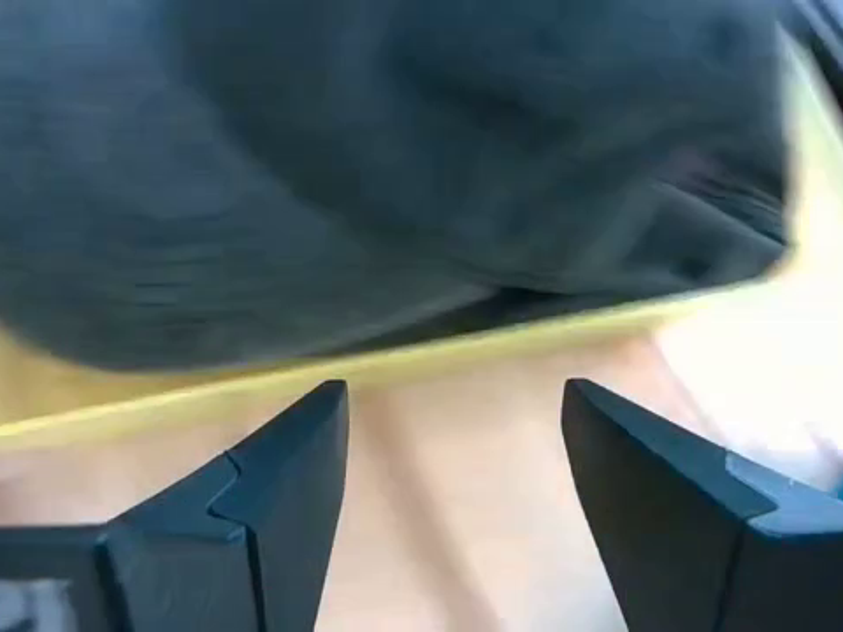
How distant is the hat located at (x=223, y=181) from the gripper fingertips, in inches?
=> ~3.0 inches
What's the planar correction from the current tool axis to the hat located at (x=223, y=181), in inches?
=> left 2.1 inches and up 1.5 inches
